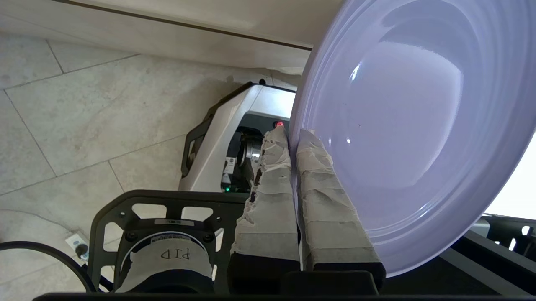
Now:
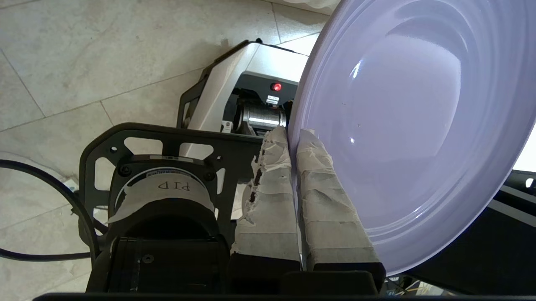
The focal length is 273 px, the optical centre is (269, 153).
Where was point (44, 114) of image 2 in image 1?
[55, 173]
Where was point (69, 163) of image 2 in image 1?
[76, 218]
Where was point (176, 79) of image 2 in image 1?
[180, 139]
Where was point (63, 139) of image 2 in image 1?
[71, 196]
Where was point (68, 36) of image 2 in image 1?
[82, 105]
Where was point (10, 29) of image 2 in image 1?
[32, 101]
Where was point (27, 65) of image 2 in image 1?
[44, 131]
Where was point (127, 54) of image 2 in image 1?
[135, 118]
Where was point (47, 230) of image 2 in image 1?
[50, 282]
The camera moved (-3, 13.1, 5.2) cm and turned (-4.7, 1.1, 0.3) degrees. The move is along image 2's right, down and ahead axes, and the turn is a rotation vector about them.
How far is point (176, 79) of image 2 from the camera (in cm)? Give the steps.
Same point in image 1: (180, 139)
Lens distortion: small
Corrected for the turn = (180, 139) rotated by (4.7, -1.1, -0.3) degrees = (173, 117)
Parallax in y = 117 - 79 = 38 px
Pixels from centre = 117 - 153 = -36 px
Depth = (focal length * move down - pixels from centre * move ahead) / parallax = (273 * 13.1 - (-36) * 5.2) / 38 = (3576.3 - (-187.2)) / 38 = 3763.5 / 38 = 99.0 cm
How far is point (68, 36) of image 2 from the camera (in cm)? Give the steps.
Same point in image 1: (82, 105)
Lens distortion: small
Corrected for the turn = (82, 105) rotated by (4.7, -1.1, -0.3) degrees = (70, 82)
Parallax in y = 82 - 36 = 46 px
Pixels from centre = 82 - 153 = -71 px
Depth = (focal length * move down - pixels from centre * move ahead) / parallax = (273 * 13.1 - (-71) * 5.2) / 46 = (3576.3 - (-369.2)) / 46 = 3945.5 / 46 = 85.8 cm
